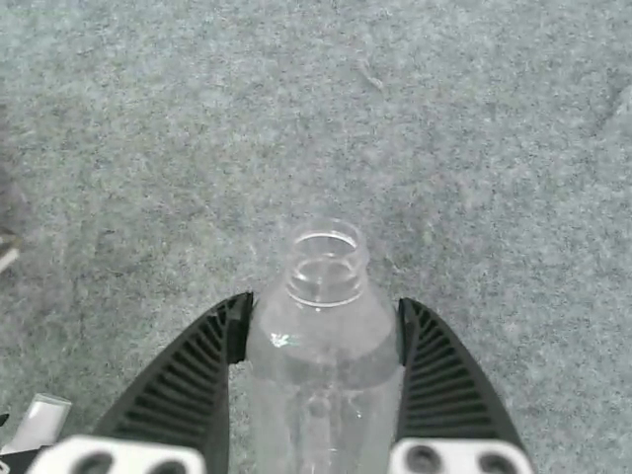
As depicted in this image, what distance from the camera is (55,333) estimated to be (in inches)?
9.45

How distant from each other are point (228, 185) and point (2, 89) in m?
0.171

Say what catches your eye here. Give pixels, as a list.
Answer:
- clear open bottle (320,335)

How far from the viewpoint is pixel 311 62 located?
31.5cm

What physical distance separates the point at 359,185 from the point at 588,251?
0.470 ft

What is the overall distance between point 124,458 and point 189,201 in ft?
0.695

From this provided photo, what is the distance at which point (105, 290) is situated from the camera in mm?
249

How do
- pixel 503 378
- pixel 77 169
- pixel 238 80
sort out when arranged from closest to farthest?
1. pixel 503 378
2. pixel 77 169
3. pixel 238 80

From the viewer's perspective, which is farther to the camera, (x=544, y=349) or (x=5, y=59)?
(x=5, y=59)

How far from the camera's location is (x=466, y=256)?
0.871 ft

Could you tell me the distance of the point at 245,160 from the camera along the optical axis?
28.3 cm

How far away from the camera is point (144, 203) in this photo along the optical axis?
0.270 metres

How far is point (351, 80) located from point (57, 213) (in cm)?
20.5

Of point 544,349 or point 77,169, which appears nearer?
point 544,349

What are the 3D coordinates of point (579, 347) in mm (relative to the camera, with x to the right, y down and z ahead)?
(141, 61, 249)

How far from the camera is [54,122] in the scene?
288 millimetres

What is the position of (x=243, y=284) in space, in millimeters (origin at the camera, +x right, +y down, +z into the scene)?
(-47, 27, 253)

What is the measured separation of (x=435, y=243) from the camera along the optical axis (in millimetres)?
268
